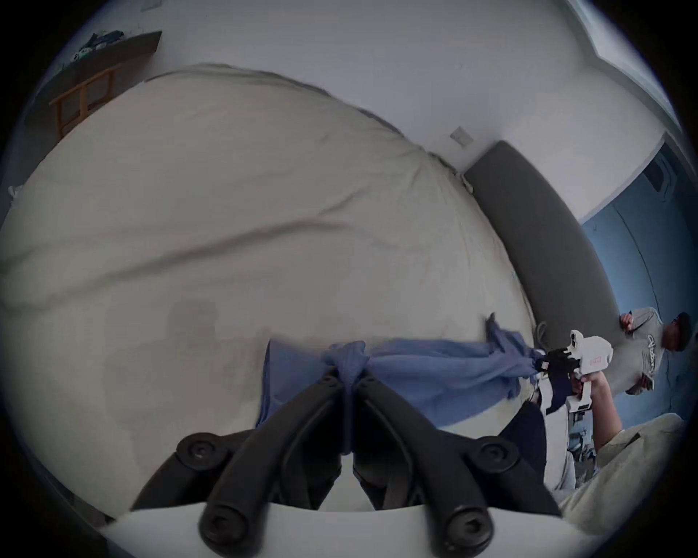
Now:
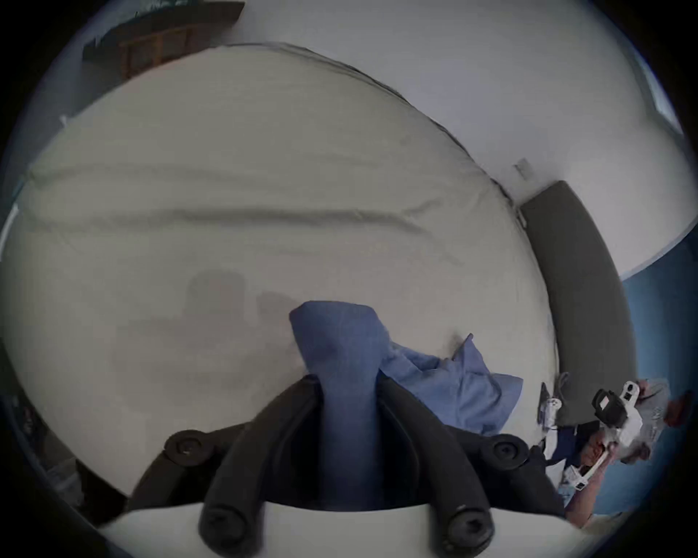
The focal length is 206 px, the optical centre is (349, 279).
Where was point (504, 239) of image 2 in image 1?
[447, 210]
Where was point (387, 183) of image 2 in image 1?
[300, 188]
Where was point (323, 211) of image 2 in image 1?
[233, 237]
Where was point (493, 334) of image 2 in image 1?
[444, 308]
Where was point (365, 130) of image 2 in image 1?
[278, 139]
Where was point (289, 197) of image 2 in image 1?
[200, 233]
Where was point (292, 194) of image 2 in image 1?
[202, 229]
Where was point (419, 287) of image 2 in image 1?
[343, 284]
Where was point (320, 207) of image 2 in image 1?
[230, 234]
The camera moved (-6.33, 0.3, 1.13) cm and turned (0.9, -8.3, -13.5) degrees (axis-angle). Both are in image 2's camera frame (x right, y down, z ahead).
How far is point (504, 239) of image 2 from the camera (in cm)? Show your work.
In image 1: (447, 210)
Lens distortion: too large to triangulate
Estimated depth ≈ 60.8 cm
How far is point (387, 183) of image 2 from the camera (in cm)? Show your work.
In image 1: (300, 188)
Lens distortion: too large to triangulate
Estimated depth ≈ 32.4 cm
